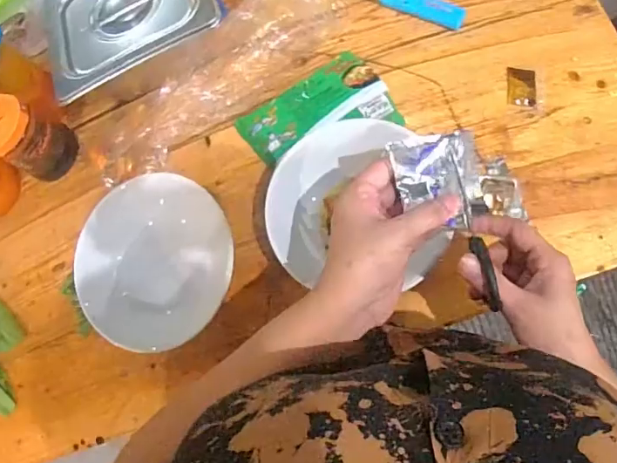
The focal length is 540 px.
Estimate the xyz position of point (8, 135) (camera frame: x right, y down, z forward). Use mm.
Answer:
(-294, -107, 464)

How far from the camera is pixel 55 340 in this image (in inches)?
20.92

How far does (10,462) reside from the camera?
0.51 metres

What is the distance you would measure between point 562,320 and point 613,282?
42.17 inches

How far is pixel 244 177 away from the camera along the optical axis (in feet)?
1.76

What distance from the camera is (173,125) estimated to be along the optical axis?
1.734 ft

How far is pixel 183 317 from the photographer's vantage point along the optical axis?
1.538 ft

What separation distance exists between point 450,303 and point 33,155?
17.43 inches

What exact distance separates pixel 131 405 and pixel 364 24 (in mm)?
463

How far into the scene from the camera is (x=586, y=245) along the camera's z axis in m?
0.47

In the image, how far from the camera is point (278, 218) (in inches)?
18.40

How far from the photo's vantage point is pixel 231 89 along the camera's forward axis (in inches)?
21.09

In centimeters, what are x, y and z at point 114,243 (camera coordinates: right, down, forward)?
(-19.0, 0.6, 50.4)

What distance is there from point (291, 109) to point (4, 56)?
12.17 inches

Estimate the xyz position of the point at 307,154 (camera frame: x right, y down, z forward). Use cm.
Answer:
(-0.1, -7.0, 48.6)

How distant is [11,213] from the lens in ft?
1.85
